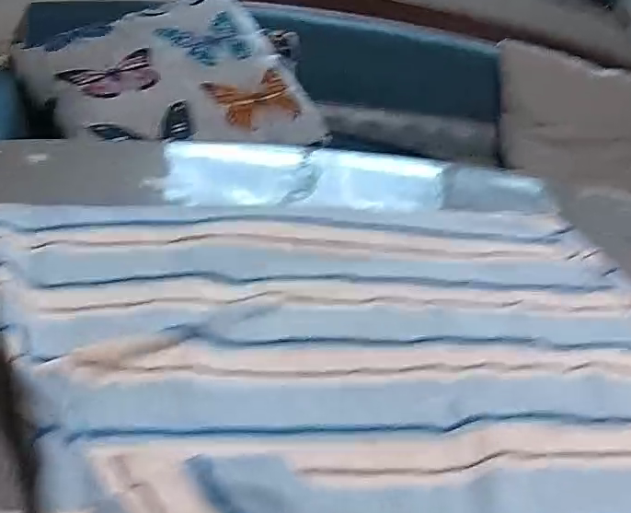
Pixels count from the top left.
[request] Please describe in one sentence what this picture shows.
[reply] A striped cloth in light blue and pale peach is spread over a flat surface, with a blue sofa and cushions visible behind it.
[request] the spot @ (x=345, y=380) vs the blue sofa @ (x=400, y=63), which is further away
[reply] the blue sofa
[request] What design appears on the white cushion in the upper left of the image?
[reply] Multicolored butterflies
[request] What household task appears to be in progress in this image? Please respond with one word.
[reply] Folding
